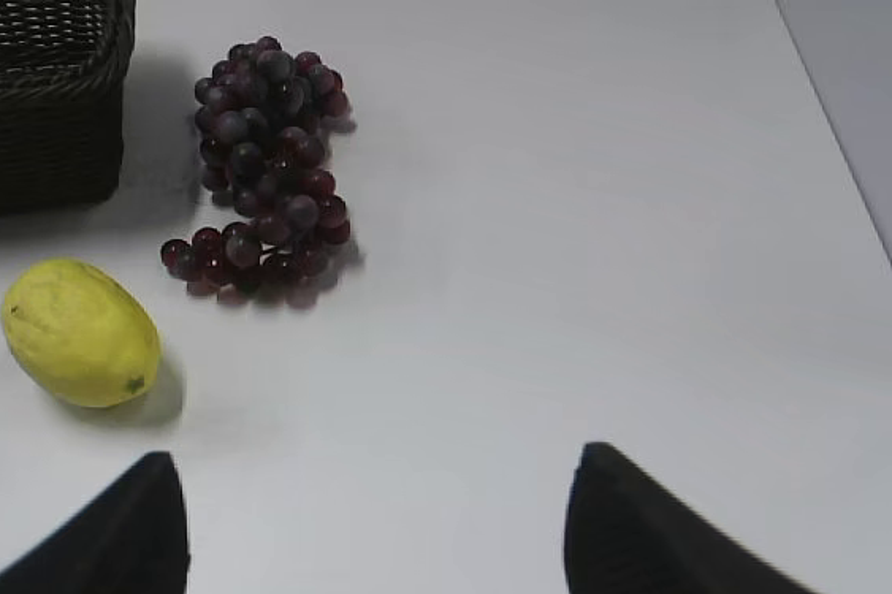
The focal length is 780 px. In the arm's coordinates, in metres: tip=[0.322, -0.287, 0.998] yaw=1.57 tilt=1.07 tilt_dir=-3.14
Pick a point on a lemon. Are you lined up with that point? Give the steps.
Lemon: pixel (78, 333)
Going straight down, the gripper lands: below the image
Error right in the image ≈ -0.137 m
Error up in the image ≈ 0.176 m
Image right, in the arm's axes = (cos(yaw), sin(yaw)) = (cos(1.57), sin(1.57)) = (0.001, 1.000)
Image up, in the arm's axes = (-sin(yaw), cos(yaw)) = (-1.000, 0.001)
Move = error right · image right + error up · image up = -0.137 · (0.001, 1.000) + 0.176 · (-1.000, 0.001) = (-0.176, -0.137) m
New position = tip + move = (0.322, -0.287) + (-0.176, -0.137) = (0.146, -0.424) m
Length of the move = √((-0.176)² + (-0.137)²) = 0.223 m
Lined up (within 0.02 m)? 0.223 ≥ 0.02, so no
